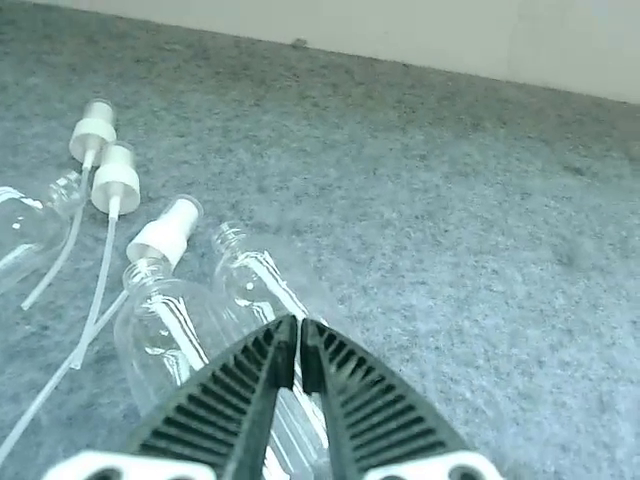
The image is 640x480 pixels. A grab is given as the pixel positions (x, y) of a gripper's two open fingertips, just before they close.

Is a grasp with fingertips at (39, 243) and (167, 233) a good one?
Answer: No

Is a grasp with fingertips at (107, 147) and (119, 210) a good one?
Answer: No

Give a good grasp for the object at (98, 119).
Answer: [[63, 183], [158, 165]]

